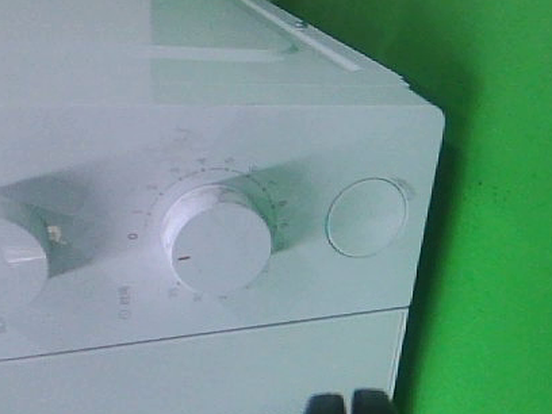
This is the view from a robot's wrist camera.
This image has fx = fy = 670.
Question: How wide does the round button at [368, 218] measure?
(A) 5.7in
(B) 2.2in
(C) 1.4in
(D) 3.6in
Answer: (C)

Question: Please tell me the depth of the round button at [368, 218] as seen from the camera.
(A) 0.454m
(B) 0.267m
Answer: (B)

